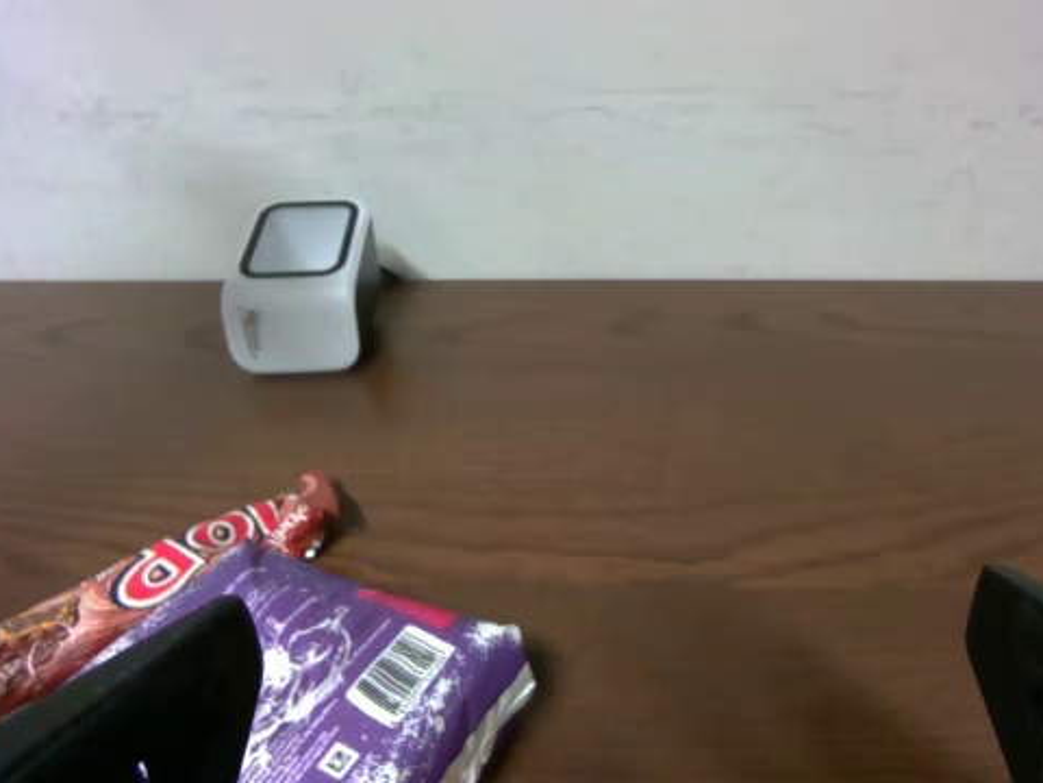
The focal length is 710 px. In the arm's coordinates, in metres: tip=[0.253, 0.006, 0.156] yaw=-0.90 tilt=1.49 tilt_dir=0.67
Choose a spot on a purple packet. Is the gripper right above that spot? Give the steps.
Purple packet: pixel (396, 677)
Going straight down, the gripper lands: below the image
Offset right in the image ≈ -0.060 m
Offset up in the image ≈ 0.073 m
Image right, in the arm's axes = (cos(yaw), sin(yaw)) = (cos(-0.90), sin(-0.90)) = (0.622, -0.783)
Image up, in the arm's axes = (-sin(yaw), cos(yaw)) = (0.783, 0.622)
Move = offset right × image right + offset up × image up = -0.060 × (0.622, -0.783) + 0.073 × (0.783, 0.622) = (0.020, 0.092) m
Target = tip + move = (0.253, 0.006) + (0.020, 0.092) = (0.273, 0.098) m
Distance to move = √(0.020² + 0.092²) = 0.094 m
Lined up (within 0.02 m)? 0.094 ≥ 0.02, so no
